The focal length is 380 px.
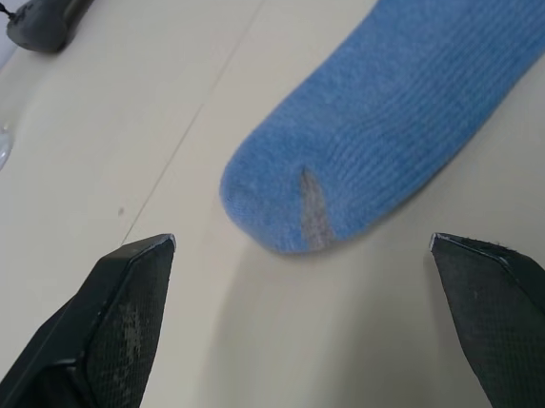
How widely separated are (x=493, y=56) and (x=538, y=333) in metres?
0.099

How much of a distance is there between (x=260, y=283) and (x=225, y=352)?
0.090 feet

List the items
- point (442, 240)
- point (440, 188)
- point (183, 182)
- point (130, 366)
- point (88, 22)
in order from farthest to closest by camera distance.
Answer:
1. point (88, 22)
2. point (183, 182)
3. point (440, 188)
4. point (442, 240)
5. point (130, 366)

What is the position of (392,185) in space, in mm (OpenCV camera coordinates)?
(38, -6, 120)

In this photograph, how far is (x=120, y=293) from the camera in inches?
2.53

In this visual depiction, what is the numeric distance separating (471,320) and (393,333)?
31 millimetres

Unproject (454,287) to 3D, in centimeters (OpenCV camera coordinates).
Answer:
(4.3, 2.0, 8.8)

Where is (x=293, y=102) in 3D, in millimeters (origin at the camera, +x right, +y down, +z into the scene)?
(9, -43, 157)

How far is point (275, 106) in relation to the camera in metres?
0.179

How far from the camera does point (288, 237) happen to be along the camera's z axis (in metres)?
0.131

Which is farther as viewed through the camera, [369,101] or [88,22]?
[88,22]

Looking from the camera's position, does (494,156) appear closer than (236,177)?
Yes

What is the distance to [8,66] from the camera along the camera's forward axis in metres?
0.477

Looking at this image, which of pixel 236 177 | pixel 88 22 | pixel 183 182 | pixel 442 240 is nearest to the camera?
pixel 442 240

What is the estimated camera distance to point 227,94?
21.0 centimetres

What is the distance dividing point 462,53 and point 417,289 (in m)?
0.082

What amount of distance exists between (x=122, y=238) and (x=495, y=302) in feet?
0.582

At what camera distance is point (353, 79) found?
14.6 centimetres

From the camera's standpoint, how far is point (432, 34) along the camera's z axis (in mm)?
138

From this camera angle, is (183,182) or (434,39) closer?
(434,39)

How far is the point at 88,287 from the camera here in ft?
0.213

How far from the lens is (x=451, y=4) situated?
0.140 meters

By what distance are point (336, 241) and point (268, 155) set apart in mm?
44
